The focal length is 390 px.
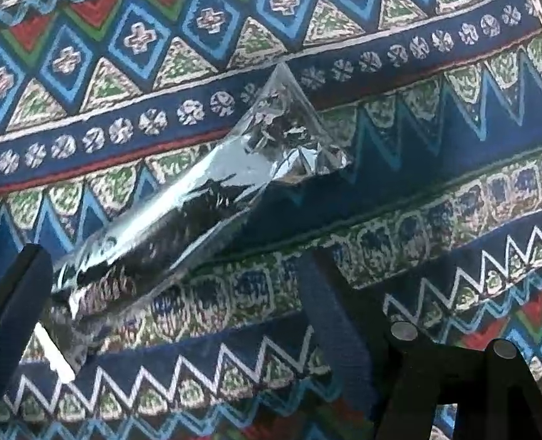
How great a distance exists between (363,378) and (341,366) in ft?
0.04

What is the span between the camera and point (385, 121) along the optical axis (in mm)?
165

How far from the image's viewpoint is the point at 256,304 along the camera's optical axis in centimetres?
15.7

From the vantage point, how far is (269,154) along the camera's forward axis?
139mm

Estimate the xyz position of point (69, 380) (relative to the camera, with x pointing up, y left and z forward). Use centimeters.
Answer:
(-7.3, 8.0, 14.0)

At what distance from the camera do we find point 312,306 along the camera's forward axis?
107 millimetres

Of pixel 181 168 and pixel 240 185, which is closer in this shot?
pixel 240 185

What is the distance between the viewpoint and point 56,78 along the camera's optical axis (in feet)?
0.49

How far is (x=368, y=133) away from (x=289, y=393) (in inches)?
4.48

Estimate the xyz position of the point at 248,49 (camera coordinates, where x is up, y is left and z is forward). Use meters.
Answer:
(0.075, 0.008, 0.160)

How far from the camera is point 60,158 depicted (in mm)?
149

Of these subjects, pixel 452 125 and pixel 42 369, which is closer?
pixel 42 369

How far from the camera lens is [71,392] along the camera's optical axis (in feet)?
0.46

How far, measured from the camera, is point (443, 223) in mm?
167

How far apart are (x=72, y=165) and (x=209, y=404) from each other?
0.12 meters

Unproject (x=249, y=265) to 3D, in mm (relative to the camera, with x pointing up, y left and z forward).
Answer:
(-19, 8, 158)

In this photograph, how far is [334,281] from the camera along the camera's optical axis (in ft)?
0.33

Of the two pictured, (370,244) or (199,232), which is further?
(370,244)

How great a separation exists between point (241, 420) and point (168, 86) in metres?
0.14

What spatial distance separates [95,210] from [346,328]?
0.12 metres

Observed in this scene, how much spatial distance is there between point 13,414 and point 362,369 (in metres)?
0.15
